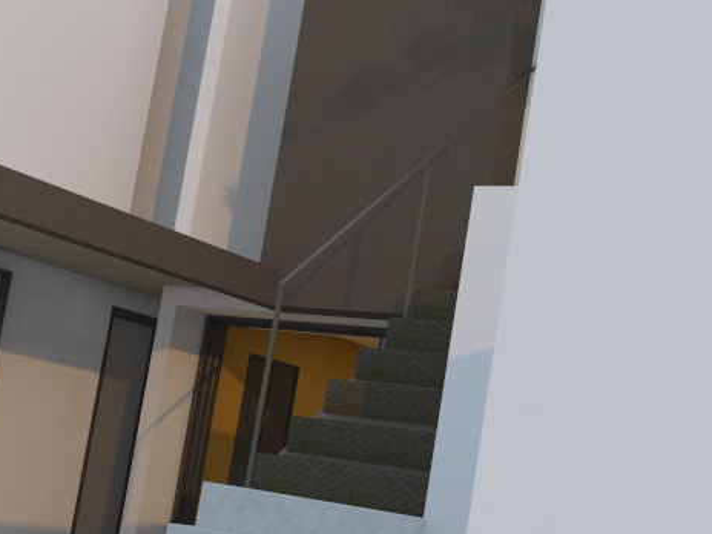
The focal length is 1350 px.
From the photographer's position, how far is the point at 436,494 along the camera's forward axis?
592 cm

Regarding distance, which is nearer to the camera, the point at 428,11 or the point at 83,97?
the point at 428,11

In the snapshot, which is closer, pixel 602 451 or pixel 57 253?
pixel 602 451

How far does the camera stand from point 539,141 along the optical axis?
136 centimetres

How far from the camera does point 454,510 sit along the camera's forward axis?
585 cm

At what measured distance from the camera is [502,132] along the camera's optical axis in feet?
28.7

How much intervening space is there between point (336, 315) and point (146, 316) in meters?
2.48

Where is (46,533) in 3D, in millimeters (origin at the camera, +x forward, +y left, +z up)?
(10383, 2391, -2059)

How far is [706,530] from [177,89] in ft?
36.4

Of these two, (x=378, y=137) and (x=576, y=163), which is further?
(x=378, y=137)

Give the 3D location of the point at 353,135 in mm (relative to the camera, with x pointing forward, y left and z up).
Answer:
(9332, 17, 896)

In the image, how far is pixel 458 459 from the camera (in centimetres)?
590

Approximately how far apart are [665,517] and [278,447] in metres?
10.4

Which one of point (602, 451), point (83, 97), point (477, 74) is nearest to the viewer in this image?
point (602, 451)

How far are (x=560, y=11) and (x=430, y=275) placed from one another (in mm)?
7363

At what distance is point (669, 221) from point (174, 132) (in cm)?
1082

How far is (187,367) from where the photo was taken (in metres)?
10.4

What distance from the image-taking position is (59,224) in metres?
7.76

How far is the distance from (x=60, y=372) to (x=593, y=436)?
954 cm

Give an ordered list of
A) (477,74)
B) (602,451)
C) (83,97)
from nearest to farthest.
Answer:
(602,451)
(477,74)
(83,97)

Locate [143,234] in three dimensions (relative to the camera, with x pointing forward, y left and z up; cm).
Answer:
(833, 131, 20)

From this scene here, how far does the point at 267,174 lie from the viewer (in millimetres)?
11162

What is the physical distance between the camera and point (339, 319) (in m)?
9.60
